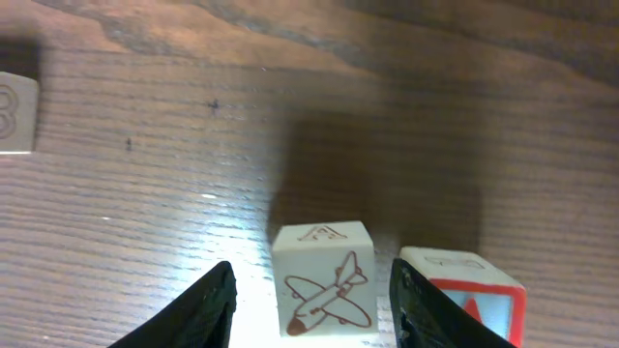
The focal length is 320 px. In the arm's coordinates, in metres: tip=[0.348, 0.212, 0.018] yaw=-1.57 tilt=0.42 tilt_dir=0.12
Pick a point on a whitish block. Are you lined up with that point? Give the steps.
Whitish block: at (321, 291)
Going straight down, the gripper lands at: (305, 287)
Error right in the image ~ 0.005 m
Error up in the image ~ 0.000 m
Image right, in the arm's axes = (cos(yaw), sin(yaw)) = (cos(-1.57), sin(-1.57)) = (0.001, -1.000)
Image up, in the arm's axes = (-sin(yaw), cos(yaw)) = (1.000, 0.001)
Move = error right * image right + error up * image up = 0.005 * (0.001, -1.000) + 0.000 * (1.000, 0.001) = (0.000, -0.005) m
New position = tip + move = (0.348, 0.212) + (0.000, -0.005) = (0.348, 0.207) m
Length of the move = sqrt(0.000**2 + (-0.005)**2) = 0.005 m
Lined up (within 0.02 m)? 0.005 < 0.02, so yes
